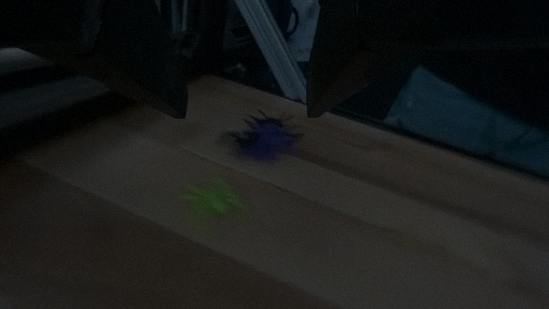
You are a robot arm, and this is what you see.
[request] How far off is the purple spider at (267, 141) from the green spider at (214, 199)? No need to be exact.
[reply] 61 mm
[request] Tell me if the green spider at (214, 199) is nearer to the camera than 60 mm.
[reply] no
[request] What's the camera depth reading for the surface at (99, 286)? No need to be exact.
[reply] 86 mm
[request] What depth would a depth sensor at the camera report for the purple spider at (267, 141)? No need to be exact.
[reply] 178 mm
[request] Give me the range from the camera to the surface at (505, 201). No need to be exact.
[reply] 188 mm
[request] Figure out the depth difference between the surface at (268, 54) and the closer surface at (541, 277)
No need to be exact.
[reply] 123 mm
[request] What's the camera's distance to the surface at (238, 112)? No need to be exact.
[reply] 213 mm
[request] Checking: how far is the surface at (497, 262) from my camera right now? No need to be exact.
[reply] 135 mm
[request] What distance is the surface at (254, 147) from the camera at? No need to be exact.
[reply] 174 mm
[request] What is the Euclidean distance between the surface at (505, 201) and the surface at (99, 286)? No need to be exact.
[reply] 238 mm
